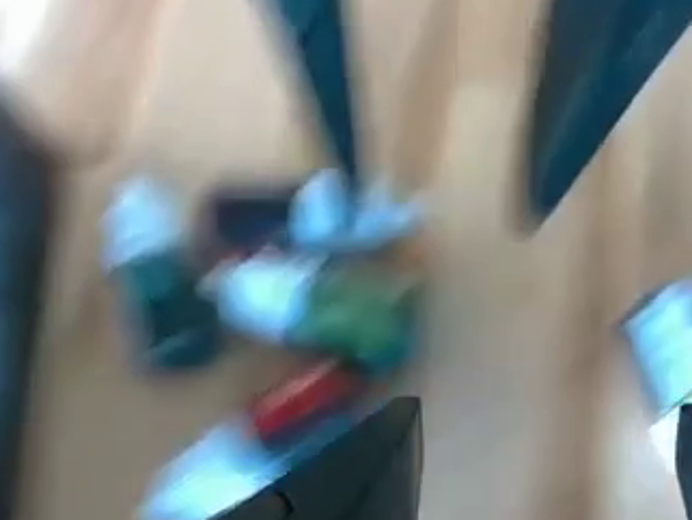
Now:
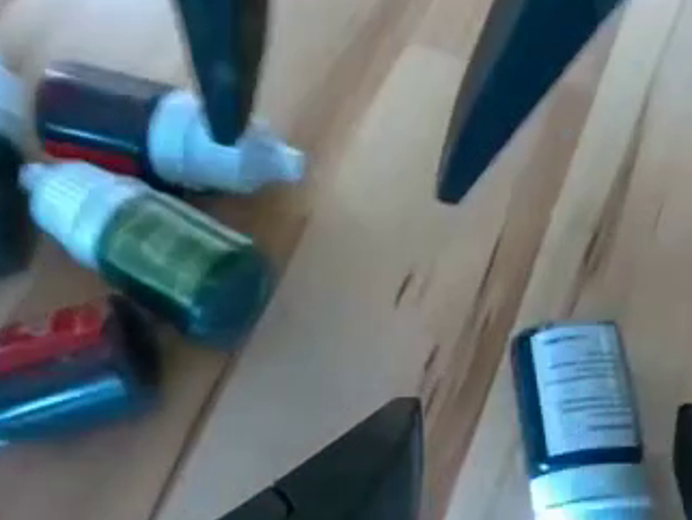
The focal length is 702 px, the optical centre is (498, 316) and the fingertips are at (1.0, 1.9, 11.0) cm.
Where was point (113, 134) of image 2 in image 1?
[272, 229]
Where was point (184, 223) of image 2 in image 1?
[363, 283]
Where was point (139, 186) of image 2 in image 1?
[311, 262]
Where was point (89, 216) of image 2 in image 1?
[285, 299]
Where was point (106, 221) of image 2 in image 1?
[296, 297]
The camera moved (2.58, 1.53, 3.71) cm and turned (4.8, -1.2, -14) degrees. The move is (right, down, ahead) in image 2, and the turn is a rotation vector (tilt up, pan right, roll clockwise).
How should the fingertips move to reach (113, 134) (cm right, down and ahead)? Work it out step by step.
Match in image 1: (272, 229)
Lens distortion: small
Without the rotation = (272, 229) rotated by (-4.8, 1.2, 14) degrees = (310, 239)
Shift in x = 310 - 113 = 197 px
Pixels from centre = 310 - 498 = -188 px
Depth = (focal length * move right - pixels from centre * move ahead) / shift = (702 * 2.58 - (-188) * 3.71) / 197 = (1811.16 - (-697.48)) / 197 = 2508.64 / 197 = 12.7 cm
Right of the camera = (x - centre x) * depth / focal length = (113 - 498) * 12.7 / 702 = -7.0 cm
Down from the camera = (y - centre y) * depth / focal length = (134 - 316) * 12.7 / 702 = -3.3 cm
Offset = (right, down, depth) - fingertips = (-7.0, -3.3, 12.7) - (1.0, 1.9, 11.0) = (-8.0, -5.2, 1.7) cm
Between the fingers? no
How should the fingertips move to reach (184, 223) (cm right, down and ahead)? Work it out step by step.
Match in image 1: (363, 283)
Lens distortion: small
Without the rotation = (363, 283) rotated by (-4.8, 1.2, 14) degrees = (383, 312)
Shift in x = 383 - 184 = 199 px
Pixels from centre = 383 - 498 = -115 px
Depth = (focal length * move right - pixels from centre * move ahead) / shift = (702 * 2.58 - (-115) * 3.71) / 199 = (1811.16 - (-426.65)) / 199 = 2237.81 / 199 = 11.2 cm
Right of the camera = (x - centre x) * depth / focal length = (184 - 498) * 11.2 / 702 = -5.0 cm
Down from the camera = (y - centre y) * depth / focal length = (223 - 316) * 11.2 / 702 = -1.5 cm
Offset = (right, down, depth) - fingertips = (-5.0, -1.5, 11.2) - (1.0, 1.9, 11.0) = (-6.0, -3.4, 0.2) cm
Between the fingers? no
